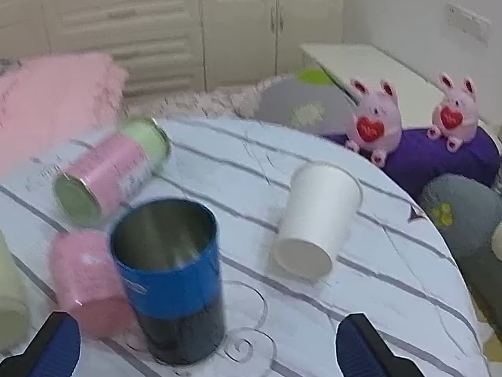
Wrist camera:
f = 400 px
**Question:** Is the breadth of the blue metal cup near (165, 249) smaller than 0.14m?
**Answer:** Yes.

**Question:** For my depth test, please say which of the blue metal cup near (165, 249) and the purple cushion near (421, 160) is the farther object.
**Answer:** The purple cushion is more distant.

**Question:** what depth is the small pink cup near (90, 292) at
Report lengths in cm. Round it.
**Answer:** 27cm or so.

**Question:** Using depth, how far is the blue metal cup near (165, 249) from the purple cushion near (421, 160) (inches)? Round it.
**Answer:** I'd say 27in.

